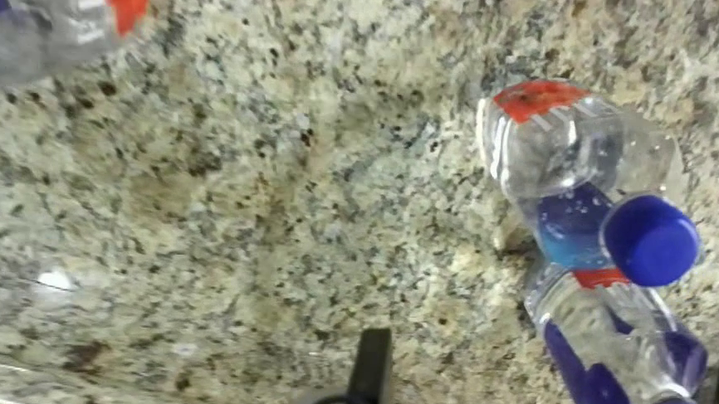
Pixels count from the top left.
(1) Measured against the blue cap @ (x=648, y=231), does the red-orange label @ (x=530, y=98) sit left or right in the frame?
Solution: Left
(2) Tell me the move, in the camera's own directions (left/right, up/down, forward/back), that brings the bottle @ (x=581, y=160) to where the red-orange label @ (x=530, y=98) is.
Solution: 18 mm to the left; 40 mm up; 39 mm forward
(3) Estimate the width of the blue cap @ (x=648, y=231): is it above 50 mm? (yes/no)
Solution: No
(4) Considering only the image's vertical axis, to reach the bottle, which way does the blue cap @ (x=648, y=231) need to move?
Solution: Up
